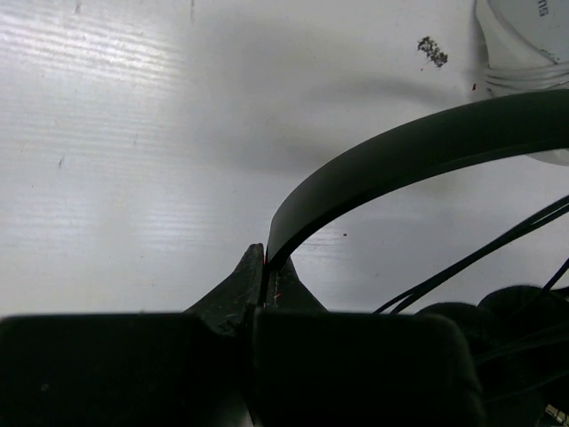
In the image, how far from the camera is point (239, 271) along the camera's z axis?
11.4cm

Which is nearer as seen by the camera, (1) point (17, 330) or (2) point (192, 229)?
(1) point (17, 330)

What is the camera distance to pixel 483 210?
33.0 centimetres

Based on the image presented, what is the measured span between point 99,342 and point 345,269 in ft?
0.980

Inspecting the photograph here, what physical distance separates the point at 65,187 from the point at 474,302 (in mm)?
400

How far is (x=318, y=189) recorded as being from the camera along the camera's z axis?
0.355ft

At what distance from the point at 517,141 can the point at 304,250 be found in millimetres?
231

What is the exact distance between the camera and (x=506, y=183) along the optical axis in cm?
32.3

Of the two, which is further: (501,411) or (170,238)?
(170,238)

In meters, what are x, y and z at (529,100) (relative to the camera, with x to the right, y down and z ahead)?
(0.061, -0.029, 0.086)

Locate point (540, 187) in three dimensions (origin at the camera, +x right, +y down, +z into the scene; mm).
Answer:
(247, -28, 334)

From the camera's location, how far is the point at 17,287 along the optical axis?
26.0cm

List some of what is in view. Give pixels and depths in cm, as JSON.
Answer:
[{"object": "slim black headphones", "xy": [419, 146], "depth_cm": 9.1}]

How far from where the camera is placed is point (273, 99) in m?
0.247

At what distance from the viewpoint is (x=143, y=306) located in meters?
0.289

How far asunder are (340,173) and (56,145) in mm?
210

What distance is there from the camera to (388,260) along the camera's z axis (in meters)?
0.328

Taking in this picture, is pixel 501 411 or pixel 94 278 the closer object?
pixel 501 411
